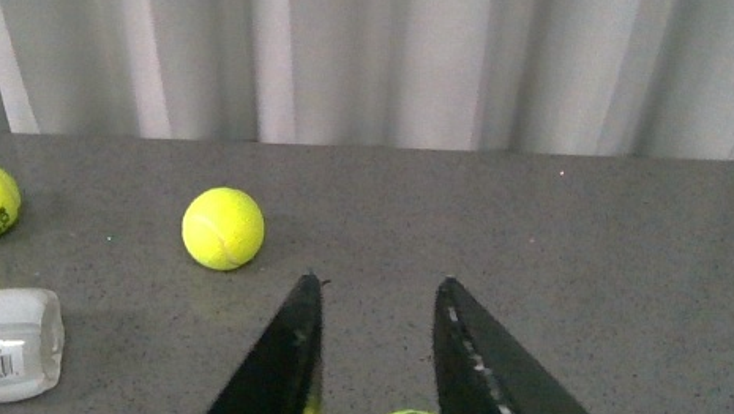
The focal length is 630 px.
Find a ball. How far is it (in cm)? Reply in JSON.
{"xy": [223, 220], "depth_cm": 49.4}
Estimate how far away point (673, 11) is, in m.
0.643
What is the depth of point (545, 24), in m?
0.666
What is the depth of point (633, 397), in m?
0.417
